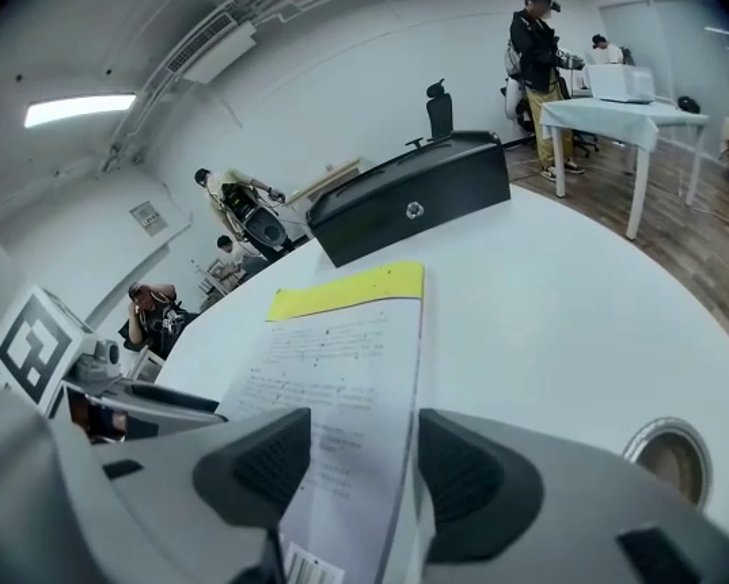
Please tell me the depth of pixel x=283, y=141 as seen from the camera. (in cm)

Approximately 247.2 centimetres.

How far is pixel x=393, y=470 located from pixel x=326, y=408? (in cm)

That's roughly 6.3 centimetres.

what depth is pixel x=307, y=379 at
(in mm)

147 millimetres or so.

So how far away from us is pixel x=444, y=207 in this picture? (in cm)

It's about 22.4 centimetres away.

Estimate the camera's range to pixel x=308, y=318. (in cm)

About 20.0 centimetres.

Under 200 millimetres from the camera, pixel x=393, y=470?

Yes.

